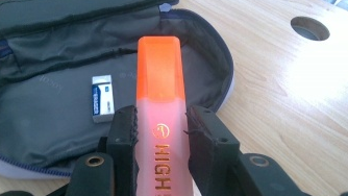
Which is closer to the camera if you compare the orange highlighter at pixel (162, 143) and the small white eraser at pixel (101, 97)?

The orange highlighter

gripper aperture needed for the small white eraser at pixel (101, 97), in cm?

Around 1.7 cm

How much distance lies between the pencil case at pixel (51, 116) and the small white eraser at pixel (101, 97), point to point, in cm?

Around 4.4 cm

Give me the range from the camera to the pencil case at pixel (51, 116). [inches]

Around 7.4 in

